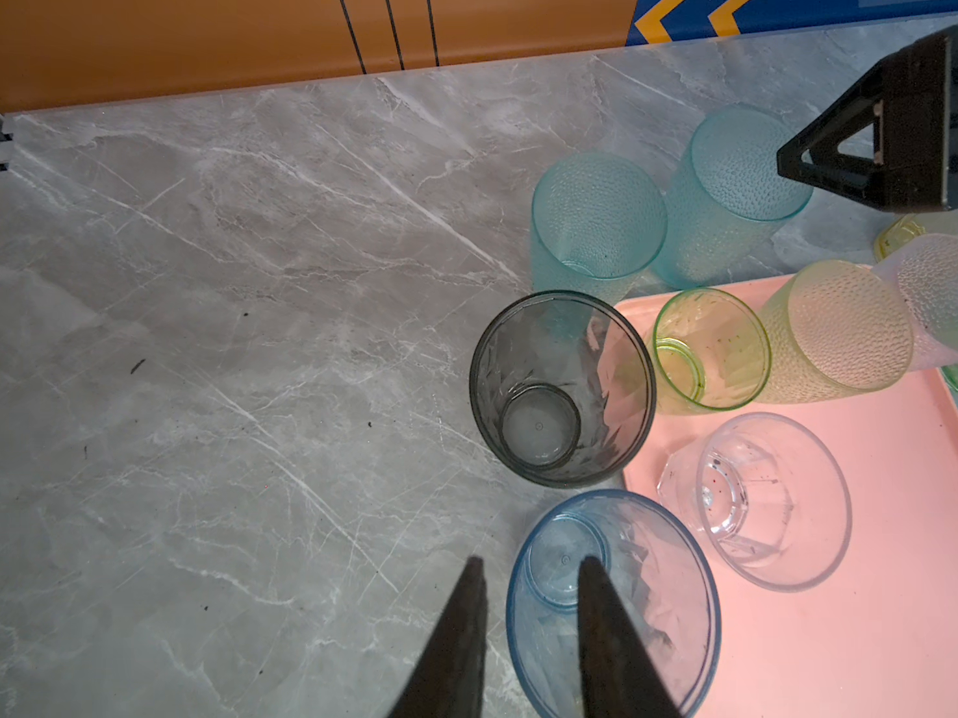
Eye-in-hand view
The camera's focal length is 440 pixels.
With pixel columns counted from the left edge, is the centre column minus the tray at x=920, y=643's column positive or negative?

negative

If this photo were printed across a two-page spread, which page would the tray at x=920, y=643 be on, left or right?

right

